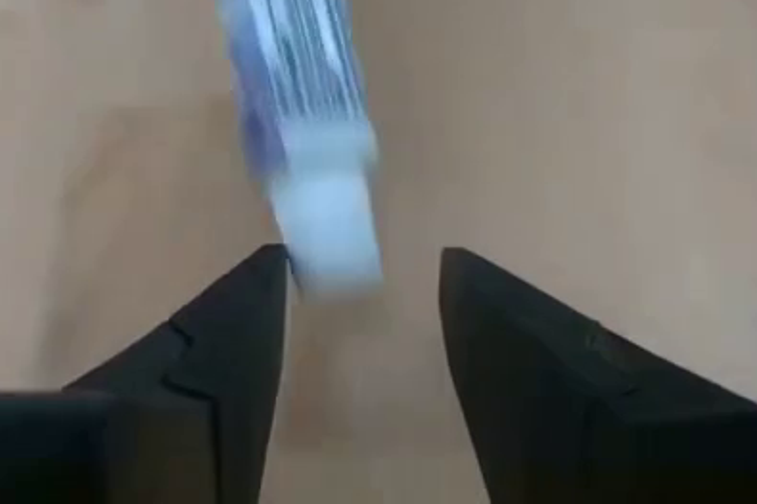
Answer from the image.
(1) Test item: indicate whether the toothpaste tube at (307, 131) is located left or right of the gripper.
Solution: left
